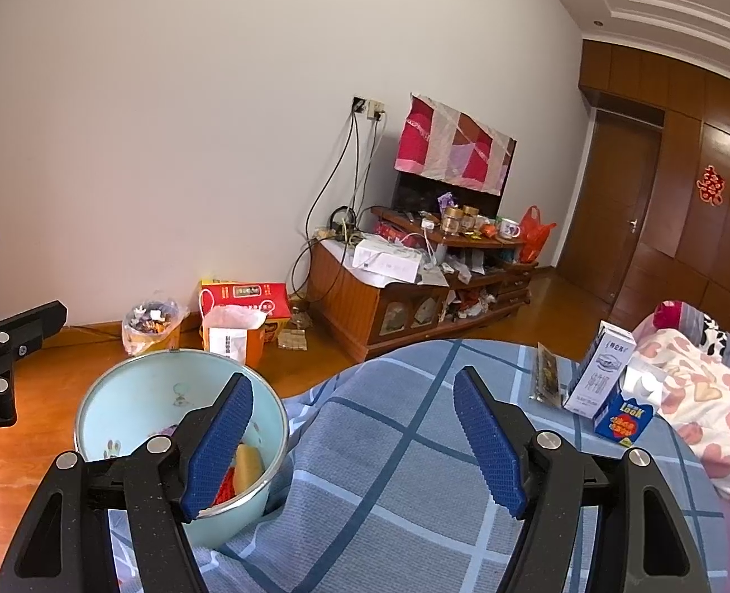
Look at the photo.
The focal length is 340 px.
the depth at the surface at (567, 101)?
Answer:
Approximately 2530 mm.
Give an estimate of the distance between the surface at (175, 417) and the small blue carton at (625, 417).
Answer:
Approximately 605 mm.
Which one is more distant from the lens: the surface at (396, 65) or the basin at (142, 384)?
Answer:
The surface at (396, 65).
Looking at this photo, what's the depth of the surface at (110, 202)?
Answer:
Approximately 965 mm.
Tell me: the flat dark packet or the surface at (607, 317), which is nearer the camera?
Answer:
The flat dark packet.
